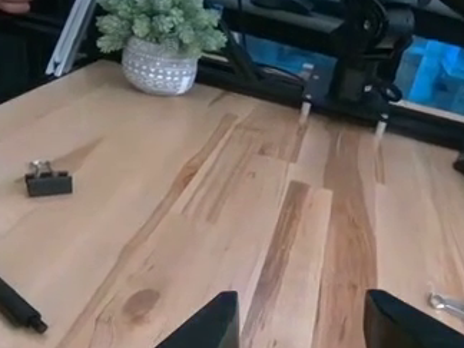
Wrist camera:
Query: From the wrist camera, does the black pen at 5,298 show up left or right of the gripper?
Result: left
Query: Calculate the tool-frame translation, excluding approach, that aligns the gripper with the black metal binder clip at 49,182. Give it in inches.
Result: 7.0 in to the left / 1.5 in down
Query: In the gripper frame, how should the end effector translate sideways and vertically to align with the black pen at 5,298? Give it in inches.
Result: 6.2 in to the left / 3.0 in down
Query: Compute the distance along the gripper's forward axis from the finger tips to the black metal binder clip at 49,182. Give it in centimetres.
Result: 25.5 cm
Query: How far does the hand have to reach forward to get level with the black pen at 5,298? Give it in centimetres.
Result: 13.7 cm
